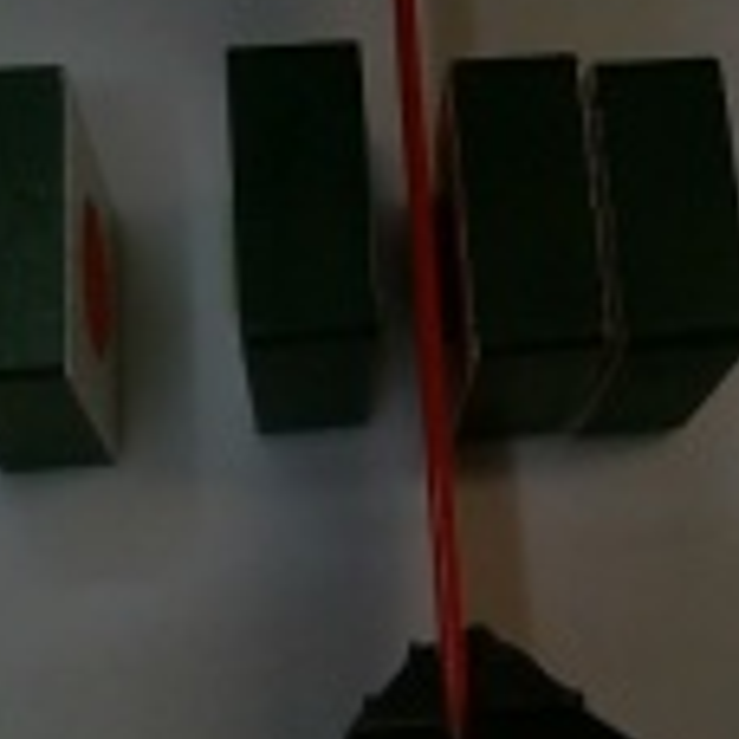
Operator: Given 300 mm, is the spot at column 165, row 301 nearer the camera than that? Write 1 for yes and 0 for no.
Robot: 1
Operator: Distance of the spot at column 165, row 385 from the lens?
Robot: 177 mm
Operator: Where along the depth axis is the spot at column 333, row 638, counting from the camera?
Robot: 166 mm
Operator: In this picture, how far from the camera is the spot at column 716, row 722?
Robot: 162 mm
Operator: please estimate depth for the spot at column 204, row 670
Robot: 166 mm
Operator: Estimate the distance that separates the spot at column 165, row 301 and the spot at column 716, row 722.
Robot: 110 mm
